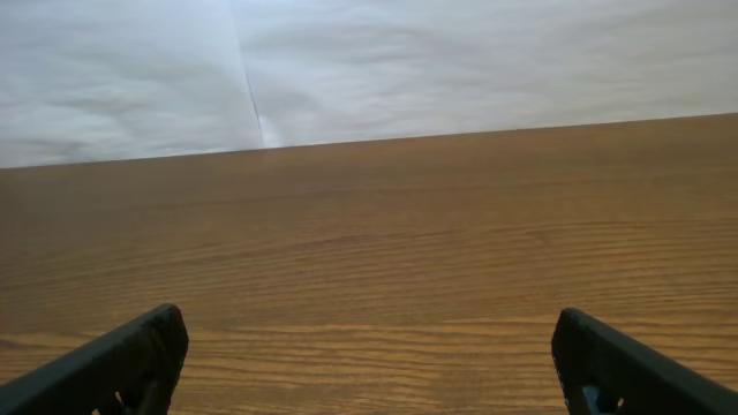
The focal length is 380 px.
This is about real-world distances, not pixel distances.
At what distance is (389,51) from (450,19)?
96 millimetres

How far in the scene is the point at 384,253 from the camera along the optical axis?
1.276 ft

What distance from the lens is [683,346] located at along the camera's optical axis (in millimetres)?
267

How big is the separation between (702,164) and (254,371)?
572 mm

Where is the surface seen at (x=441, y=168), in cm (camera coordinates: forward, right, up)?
(52.9, 10.0, 6.0)

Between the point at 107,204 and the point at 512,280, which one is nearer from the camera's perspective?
the point at 512,280

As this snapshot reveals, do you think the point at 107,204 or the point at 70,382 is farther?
the point at 107,204

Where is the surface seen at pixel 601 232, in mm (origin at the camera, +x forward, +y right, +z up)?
(382, 237, -21)

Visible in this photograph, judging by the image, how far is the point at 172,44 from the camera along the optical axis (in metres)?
0.565

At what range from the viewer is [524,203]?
43.8cm

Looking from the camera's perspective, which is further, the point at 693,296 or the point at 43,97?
the point at 43,97

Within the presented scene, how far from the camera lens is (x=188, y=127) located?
640 mm

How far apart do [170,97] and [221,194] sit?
21.8 centimetres

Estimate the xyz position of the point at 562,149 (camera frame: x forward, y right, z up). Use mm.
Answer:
(542, 279, 91)

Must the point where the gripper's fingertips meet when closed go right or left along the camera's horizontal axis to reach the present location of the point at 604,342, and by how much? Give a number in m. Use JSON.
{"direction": "right", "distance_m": 0.046}

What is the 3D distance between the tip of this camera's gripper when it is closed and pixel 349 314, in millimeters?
234

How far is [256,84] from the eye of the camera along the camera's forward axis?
59.3cm

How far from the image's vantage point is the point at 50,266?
425 millimetres

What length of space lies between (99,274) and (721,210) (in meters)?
0.666

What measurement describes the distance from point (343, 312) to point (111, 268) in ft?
0.910

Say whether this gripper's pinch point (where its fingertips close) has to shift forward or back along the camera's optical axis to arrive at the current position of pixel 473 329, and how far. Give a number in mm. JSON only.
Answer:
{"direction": "forward", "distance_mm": 201}

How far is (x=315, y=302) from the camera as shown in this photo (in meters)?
0.339

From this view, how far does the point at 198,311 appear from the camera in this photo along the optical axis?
343 millimetres

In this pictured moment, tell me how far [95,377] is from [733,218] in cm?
52.5

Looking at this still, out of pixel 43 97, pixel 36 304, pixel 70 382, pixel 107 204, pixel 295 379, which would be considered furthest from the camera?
pixel 43 97

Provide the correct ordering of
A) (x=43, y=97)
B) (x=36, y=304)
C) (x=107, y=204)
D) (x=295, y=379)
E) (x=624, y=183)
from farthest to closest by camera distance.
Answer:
(x=43, y=97)
(x=107, y=204)
(x=624, y=183)
(x=36, y=304)
(x=295, y=379)

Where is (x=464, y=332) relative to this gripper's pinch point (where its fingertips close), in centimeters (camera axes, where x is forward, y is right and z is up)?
(19.8, 7.4, -6.6)
